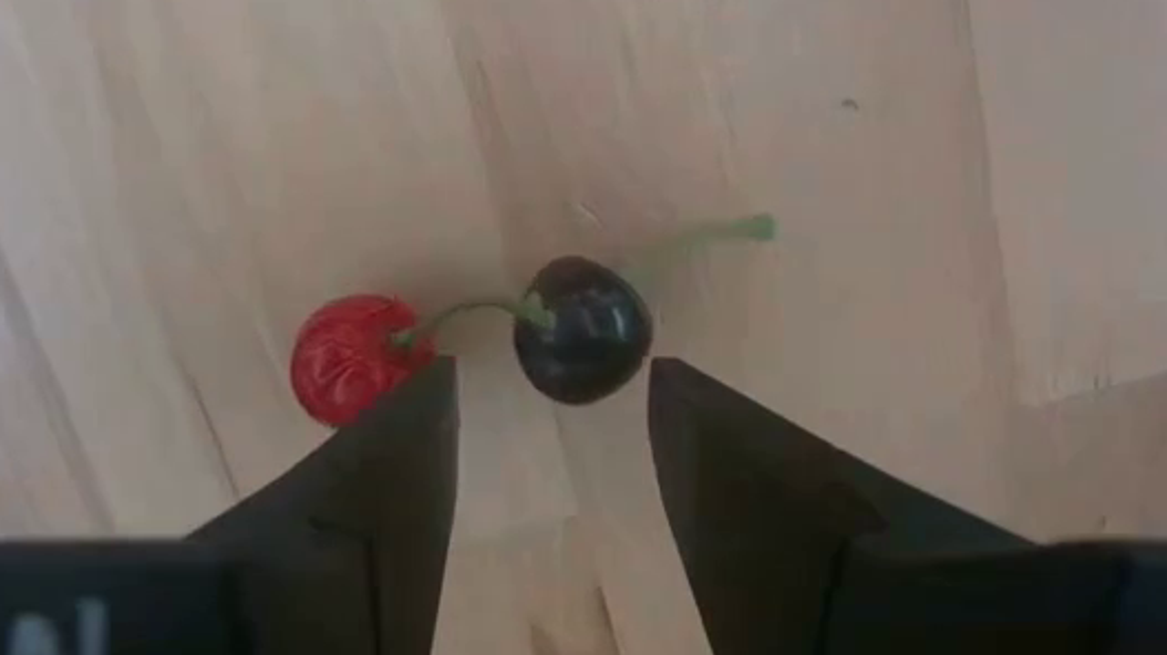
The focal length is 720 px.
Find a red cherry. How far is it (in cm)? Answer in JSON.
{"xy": [348, 359], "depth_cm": 12.8}
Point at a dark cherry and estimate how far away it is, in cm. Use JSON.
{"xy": [583, 328], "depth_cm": 12.0}
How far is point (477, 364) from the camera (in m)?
0.145
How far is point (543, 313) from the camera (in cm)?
12.2
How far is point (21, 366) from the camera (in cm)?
14.5
